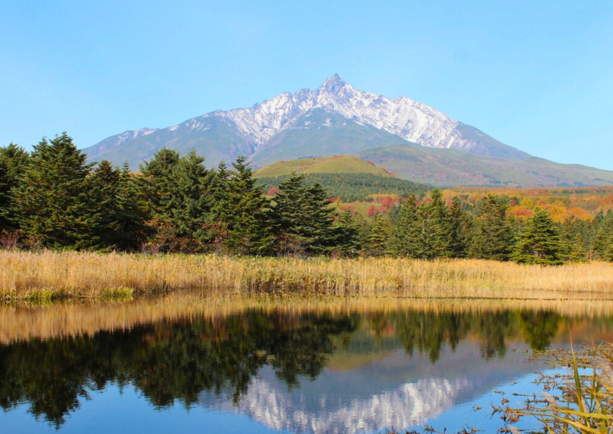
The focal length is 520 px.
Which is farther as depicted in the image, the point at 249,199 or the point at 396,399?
the point at 249,199

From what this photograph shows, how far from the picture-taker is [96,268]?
60.0ft

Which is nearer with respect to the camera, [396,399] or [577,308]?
[396,399]

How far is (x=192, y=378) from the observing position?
8.40 meters

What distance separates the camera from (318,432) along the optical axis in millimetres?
6278

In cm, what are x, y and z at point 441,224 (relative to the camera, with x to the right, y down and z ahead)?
(1551, 88, 5922)

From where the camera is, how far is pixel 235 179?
39421 millimetres

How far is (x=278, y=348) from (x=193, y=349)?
177cm

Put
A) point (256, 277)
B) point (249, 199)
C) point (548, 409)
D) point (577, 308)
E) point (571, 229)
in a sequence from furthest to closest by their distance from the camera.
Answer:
point (571, 229) > point (249, 199) > point (256, 277) > point (577, 308) > point (548, 409)

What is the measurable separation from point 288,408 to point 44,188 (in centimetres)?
2995

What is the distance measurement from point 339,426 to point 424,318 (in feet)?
31.6

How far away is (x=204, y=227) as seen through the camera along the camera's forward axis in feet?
129

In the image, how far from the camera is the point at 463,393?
26.3ft

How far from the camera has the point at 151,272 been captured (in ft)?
64.5

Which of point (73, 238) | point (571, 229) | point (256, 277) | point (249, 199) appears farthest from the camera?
point (571, 229)

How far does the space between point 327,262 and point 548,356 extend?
1360 centimetres

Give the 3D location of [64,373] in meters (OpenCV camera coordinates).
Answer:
(-3.91, 2.53, 8.38)

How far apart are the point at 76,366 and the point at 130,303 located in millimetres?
8115

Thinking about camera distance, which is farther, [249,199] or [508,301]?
[249,199]

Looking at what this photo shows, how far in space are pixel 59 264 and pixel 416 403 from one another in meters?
14.3

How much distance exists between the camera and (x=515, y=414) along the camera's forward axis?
676 cm

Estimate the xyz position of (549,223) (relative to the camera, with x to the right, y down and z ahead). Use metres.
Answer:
(21.87, 0.55, 46.14)

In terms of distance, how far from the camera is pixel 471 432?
6.08m
